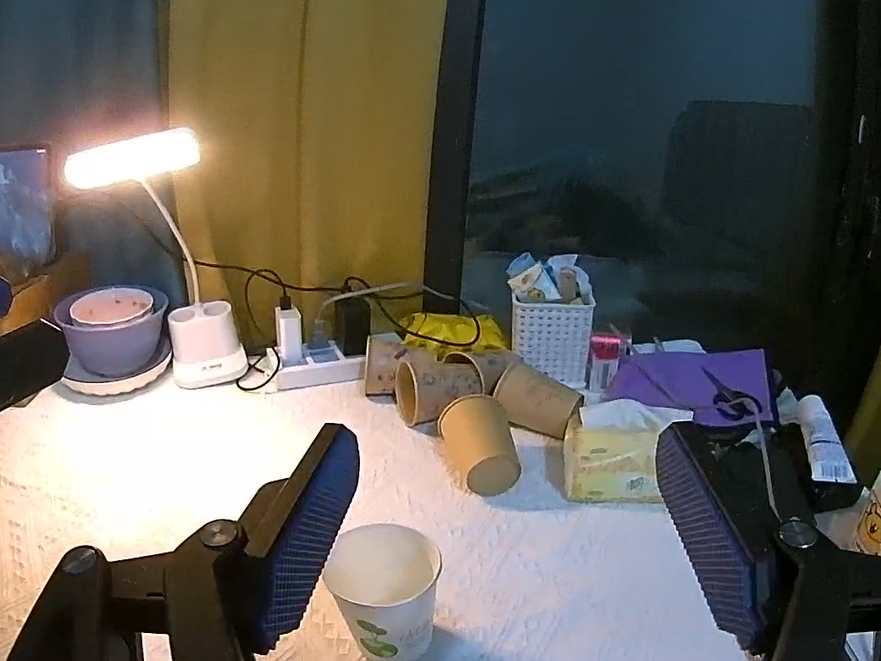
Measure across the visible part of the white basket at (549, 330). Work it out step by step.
Real size ~ 9.5 cm
Opposite edges: (513, 340), (589, 345)
Size in the image = sqrt((589 - 513)**2 + (345 - 340)**2) = 76 px
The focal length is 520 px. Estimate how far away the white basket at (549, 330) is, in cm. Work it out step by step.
Distance = focal length * real size / size in the image = 520 * 9.5 / 76 = 65.0 cm
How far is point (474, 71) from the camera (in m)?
0.663
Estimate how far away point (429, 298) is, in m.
0.721
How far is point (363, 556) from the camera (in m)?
0.294
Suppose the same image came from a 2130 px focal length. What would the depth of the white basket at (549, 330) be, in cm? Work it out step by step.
Distance = focal length * real size / size in the image = 2130 * 9.5 / 76 = 266.2 cm
